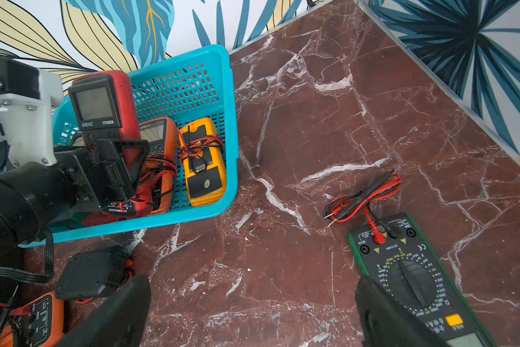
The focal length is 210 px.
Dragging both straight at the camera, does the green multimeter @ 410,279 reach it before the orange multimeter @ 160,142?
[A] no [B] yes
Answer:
B
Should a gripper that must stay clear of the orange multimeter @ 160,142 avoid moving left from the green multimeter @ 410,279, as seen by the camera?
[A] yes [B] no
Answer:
A
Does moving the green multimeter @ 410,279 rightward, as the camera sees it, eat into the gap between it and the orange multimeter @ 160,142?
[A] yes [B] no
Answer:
B
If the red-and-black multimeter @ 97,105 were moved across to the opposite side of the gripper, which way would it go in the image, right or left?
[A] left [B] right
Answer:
B
